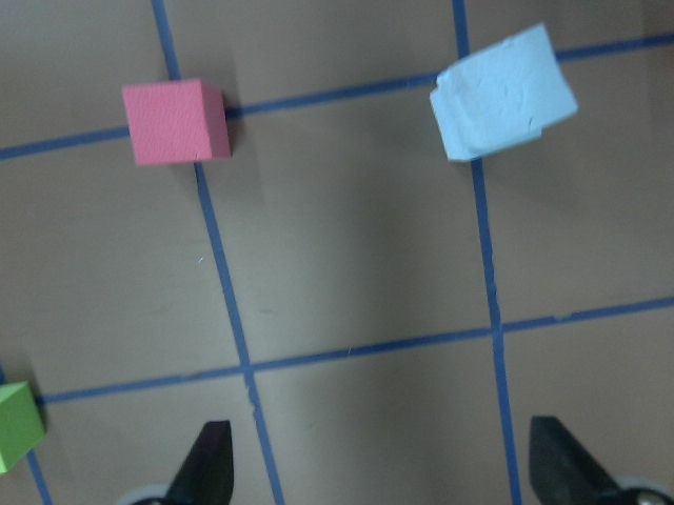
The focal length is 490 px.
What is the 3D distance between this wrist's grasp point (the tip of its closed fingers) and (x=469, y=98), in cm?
26.8

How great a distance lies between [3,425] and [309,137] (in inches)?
14.86

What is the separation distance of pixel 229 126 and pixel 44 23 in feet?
0.575

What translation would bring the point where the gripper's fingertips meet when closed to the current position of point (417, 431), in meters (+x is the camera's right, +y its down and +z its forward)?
(0.064, 0.118, 0.322)

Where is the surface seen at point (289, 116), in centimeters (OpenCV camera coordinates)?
(-4.4, -12.0, 42.3)

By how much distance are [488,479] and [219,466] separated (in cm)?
43.8

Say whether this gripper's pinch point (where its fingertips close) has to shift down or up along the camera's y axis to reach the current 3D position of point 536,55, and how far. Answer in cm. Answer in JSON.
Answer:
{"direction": "up", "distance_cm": 18.8}

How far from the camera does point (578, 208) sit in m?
0.436

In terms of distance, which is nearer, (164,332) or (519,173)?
(519,173)

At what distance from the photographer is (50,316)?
46.4 cm

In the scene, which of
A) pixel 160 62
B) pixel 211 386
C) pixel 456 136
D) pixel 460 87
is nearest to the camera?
pixel 460 87

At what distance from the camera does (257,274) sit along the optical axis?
0.452 metres

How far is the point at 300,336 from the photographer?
464mm

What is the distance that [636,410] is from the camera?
475 mm

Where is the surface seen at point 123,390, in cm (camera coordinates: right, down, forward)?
(-21.2, 13.4, 47.8)

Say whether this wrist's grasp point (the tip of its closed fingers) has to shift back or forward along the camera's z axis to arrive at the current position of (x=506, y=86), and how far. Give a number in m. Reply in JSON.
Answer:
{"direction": "forward", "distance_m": 0.172}

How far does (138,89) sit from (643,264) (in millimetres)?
454

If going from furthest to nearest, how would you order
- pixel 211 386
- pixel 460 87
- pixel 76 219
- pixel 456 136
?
pixel 211 386 > pixel 76 219 > pixel 456 136 > pixel 460 87

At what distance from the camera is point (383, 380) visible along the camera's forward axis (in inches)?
18.58

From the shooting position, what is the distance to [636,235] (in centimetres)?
44.0

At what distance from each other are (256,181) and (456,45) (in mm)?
206

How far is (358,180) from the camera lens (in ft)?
1.422

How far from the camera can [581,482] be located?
0.113 meters

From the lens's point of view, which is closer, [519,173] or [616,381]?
[519,173]

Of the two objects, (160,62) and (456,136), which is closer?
(456,136)

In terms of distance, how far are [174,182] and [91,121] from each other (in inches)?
3.45

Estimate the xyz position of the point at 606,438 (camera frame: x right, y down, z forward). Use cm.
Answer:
(26.3, 18.2, 48.1)
